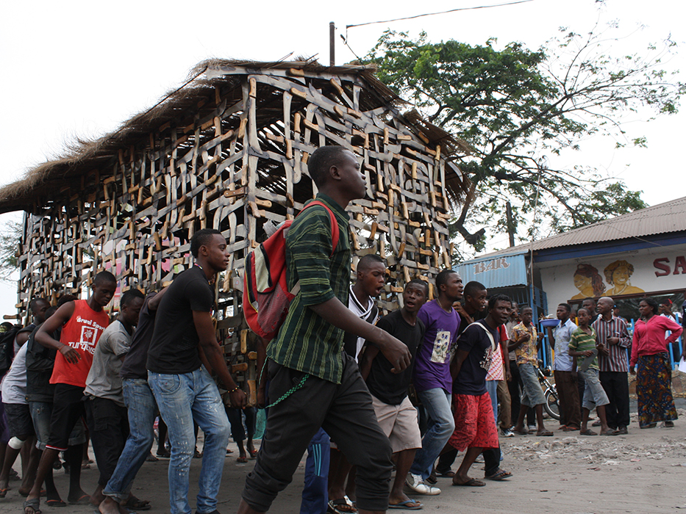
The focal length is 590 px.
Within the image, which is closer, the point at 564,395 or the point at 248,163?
the point at 248,163

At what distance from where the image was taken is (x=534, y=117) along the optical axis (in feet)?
60.6

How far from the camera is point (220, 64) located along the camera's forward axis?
17.3 ft

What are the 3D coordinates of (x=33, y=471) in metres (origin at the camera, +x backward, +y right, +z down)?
(-5.05, -2.67, 1.85)

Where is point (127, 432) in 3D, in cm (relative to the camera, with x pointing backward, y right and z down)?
(-460, -168, 137)

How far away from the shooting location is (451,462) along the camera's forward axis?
552 centimetres

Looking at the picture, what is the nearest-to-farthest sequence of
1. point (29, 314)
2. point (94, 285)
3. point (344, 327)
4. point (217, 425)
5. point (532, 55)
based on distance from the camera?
point (344, 327) < point (217, 425) < point (94, 285) < point (29, 314) < point (532, 55)

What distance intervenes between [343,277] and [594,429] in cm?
746

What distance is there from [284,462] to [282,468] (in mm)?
32

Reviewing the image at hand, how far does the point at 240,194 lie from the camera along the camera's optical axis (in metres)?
5.08

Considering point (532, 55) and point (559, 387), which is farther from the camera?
point (532, 55)

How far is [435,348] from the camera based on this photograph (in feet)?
15.8

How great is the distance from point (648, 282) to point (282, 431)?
49.4 ft

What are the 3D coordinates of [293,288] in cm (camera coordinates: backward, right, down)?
(-267, -23, 14)

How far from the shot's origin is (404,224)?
6.68 meters

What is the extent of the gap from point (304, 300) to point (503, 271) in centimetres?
1457

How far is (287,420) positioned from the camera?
252 cm

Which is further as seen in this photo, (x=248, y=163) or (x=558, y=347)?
(x=558, y=347)

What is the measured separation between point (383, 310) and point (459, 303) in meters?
0.79

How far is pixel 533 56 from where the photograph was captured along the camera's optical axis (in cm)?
1814

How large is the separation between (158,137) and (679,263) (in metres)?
13.4

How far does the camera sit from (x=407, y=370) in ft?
14.3

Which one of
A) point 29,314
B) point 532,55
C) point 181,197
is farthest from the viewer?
point 532,55
